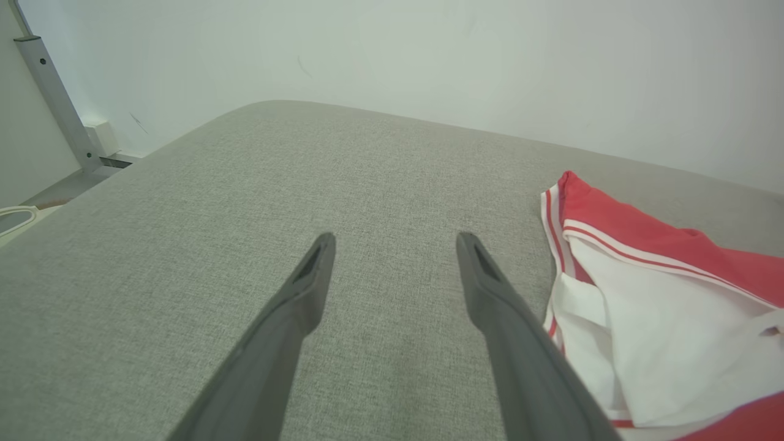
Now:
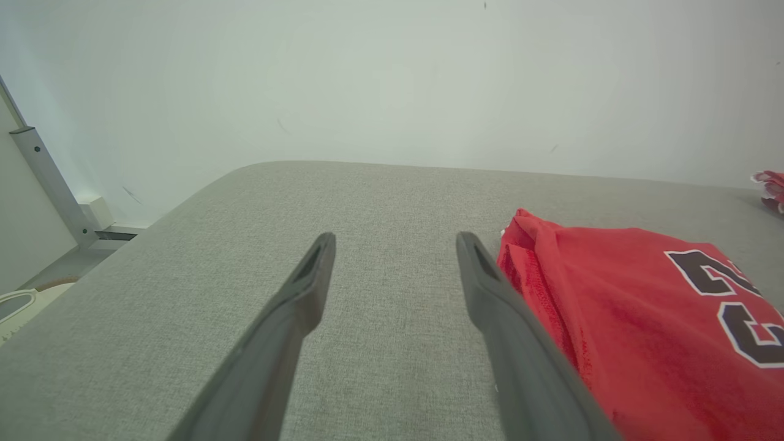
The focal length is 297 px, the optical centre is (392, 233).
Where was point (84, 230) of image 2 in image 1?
[89, 154]
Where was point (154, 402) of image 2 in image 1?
[153, 324]
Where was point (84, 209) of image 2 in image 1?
[89, 132]
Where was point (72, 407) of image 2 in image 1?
[63, 321]
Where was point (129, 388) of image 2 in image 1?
[127, 307]
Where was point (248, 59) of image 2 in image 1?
out of view
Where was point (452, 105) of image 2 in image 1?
[490, 62]
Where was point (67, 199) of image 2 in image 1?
[72, 120]
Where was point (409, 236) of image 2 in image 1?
[436, 189]
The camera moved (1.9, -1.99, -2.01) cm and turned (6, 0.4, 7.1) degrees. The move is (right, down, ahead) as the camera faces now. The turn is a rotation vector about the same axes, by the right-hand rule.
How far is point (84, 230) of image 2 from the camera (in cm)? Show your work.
Match in image 1: (89, 154)
Lens distortion: too large to triangulate
Depth ~ 72.9 cm
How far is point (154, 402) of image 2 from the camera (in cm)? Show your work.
Match in image 1: (153, 324)
Lens distortion: too large to triangulate
Depth ~ 18.3 cm
